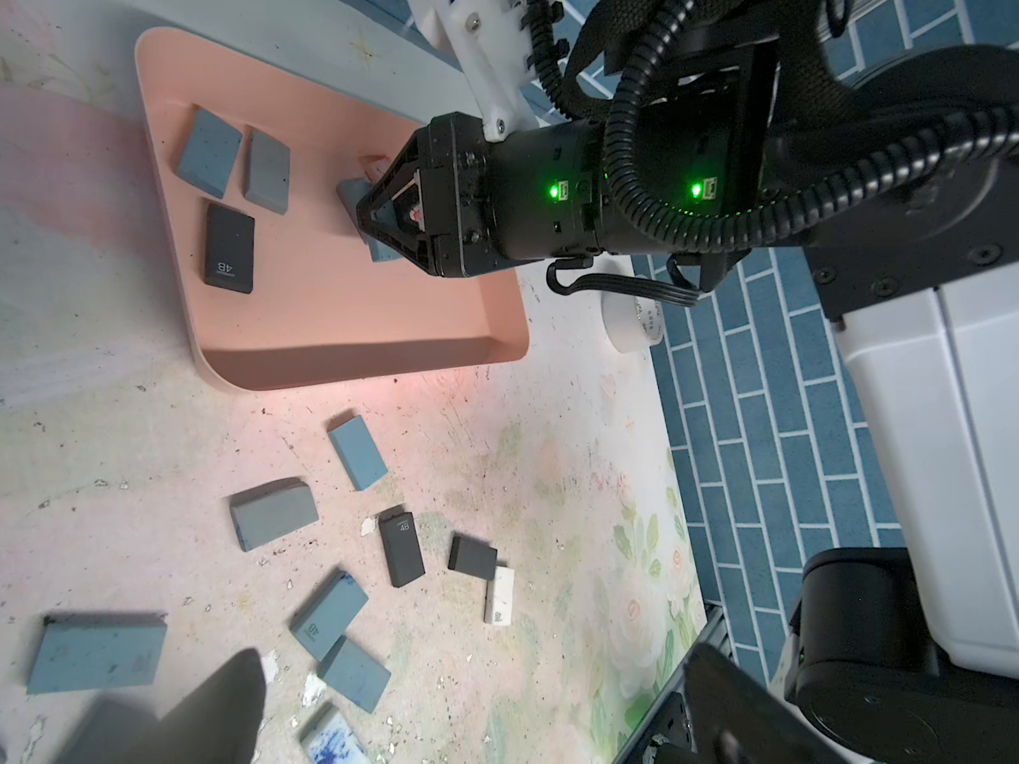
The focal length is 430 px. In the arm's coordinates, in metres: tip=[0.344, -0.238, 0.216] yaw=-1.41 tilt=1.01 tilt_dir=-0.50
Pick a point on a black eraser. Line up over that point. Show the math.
Black eraser: pixel (231, 226)
Going straight down, the gripper lands at: (220, 583)
Gap right in the image ≈ -0.023 m, ignoring height (the point only appears right of the landing spot because of the viewpoint)
Gap up in the image ≈ 0.193 m
Image right, in the arm's axes = (cos(yaw), sin(yaw)) = (cos(-1.41), sin(-1.41)) = (0.160, -0.987)
Image up, in the arm's axes = (-sin(yaw), cos(yaw)) = (0.987, 0.160)
Move = gap right × image right + gap up × image up = -0.023 × (0.160, -0.987) + 0.193 × (0.987, 0.160) = (0.187, 0.054) m
Target = tip + move = (0.344, -0.238) + (0.187, 0.054) = (0.531, -0.184) m
Length of the move = √(0.187² + 0.054²) = 0.195 m
Already lined up (within 0.02 m)? 0.195 ≥ 0.02, so no
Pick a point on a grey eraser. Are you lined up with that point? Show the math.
Grey eraser: pixel (269, 510)
Going straight down, the gripper lands at: (220, 583)
Gap right in the image ≈ 0.019 m
Gap up in the image ≈ 0.036 m
Image right, in the arm's axes = (cos(yaw), sin(yaw)) = (cos(-1.41), sin(-1.41)) = (0.160, -0.987)
Image up, in the arm's axes = (-sin(yaw), cos(yaw)) = (0.987, 0.160)
Move = gap right × image right + gap up × image up = 0.019 × (0.160, -0.987) + 0.036 × (0.987, 0.160) = (0.039, -0.013) m
Target = tip + move = (0.344, -0.238) + (0.039, -0.013) = (0.383, -0.251) m
Length of the move = √(0.039² + (-0.013)²) = 0.041 m
Lined up (within 0.02 m)? 0.041 ≥ 0.02, so no
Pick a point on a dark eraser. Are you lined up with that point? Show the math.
Dark eraser: pixel (473, 558)
Going straight down, the gripper lands at: (220, 583)
Gap right in the image ≈ 0.186 m
Gap up in the image ≈ 0.005 m
Image right, in the arm's axes = (cos(yaw), sin(yaw)) = (cos(-1.41), sin(-1.41)) = (0.160, -0.987)
Image up, in the arm's axes = (-sin(yaw), cos(yaw)) = (0.987, 0.160)
Move = gap right × image right + gap up × image up = 0.186 × (0.160, -0.987) + 0.005 × (0.987, 0.160) = (0.035, -0.183) m
Target = tip + move = (0.344, -0.238) + (0.035, -0.183) = (0.379, -0.421) m
Length of the move = √(0.035² + (-0.183)²) = 0.186 m
Lined up (within 0.02 m)? 0.186 ≥ 0.02, so no
